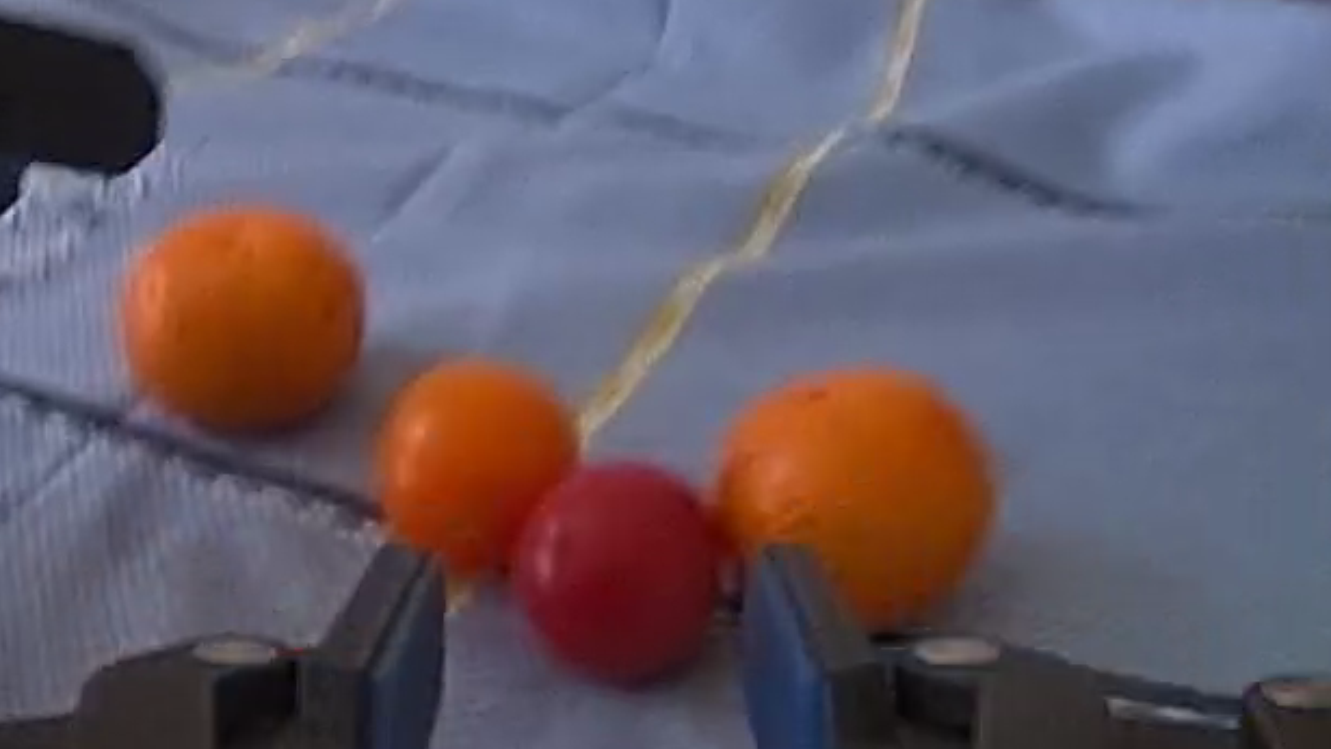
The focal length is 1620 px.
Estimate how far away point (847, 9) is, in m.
0.423
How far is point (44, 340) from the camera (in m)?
0.286
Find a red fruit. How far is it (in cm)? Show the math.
Pixel: (613, 572)
Opposite edges: (584, 678), (655, 464)
Size in the image = √((655 - 584)² + (678 - 464)²) = 225 px
Physical size ≈ 2.9 cm
Depth = focal length · physical size / size in the image = 1620 · 2.9 / 225 = 20.9 cm
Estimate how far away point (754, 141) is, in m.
0.367
